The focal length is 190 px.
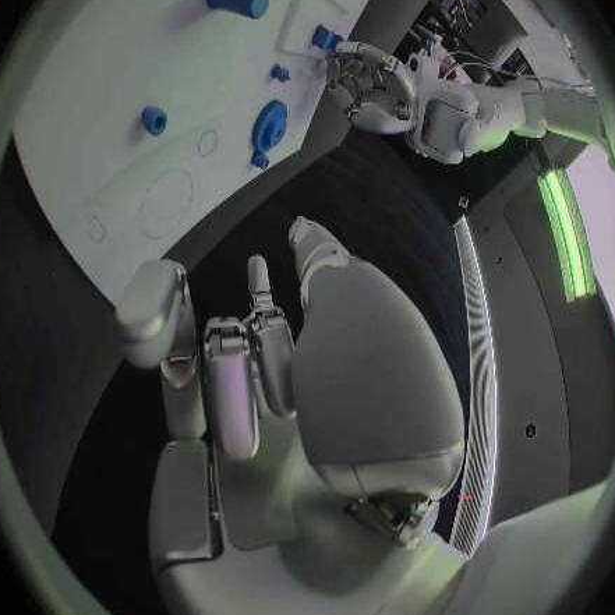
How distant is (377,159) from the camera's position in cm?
157.8

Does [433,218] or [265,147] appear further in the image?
[433,218]

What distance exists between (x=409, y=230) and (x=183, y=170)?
5.053 ft

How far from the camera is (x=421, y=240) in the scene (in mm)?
1352

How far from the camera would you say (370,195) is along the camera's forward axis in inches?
48.74

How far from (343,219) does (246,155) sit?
2.897 ft

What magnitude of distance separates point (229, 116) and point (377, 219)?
1200mm

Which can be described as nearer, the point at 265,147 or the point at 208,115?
the point at 208,115

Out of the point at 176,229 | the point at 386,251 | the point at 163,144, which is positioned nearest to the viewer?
the point at 163,144

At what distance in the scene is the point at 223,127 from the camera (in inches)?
5.58

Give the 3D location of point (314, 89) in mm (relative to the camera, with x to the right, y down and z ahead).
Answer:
(11, -279, 221)

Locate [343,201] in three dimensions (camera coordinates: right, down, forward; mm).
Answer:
(223, -522, 1071)

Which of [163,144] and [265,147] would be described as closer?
[163,144]

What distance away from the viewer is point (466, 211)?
1896mm

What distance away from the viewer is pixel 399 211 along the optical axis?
1.355 meters

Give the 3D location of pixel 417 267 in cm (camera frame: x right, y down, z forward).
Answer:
(77.7, -22.4, 117.7)

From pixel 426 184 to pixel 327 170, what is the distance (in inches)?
70.35

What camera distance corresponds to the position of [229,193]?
0.757 feet

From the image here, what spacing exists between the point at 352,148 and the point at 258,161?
1.633 m

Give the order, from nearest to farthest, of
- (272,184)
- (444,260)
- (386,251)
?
1. (272,184)
2. (386,251)
3. (444,260)

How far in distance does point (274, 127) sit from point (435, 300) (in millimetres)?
1352

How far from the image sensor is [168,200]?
13.7cm

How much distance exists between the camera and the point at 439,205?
2.006 metres
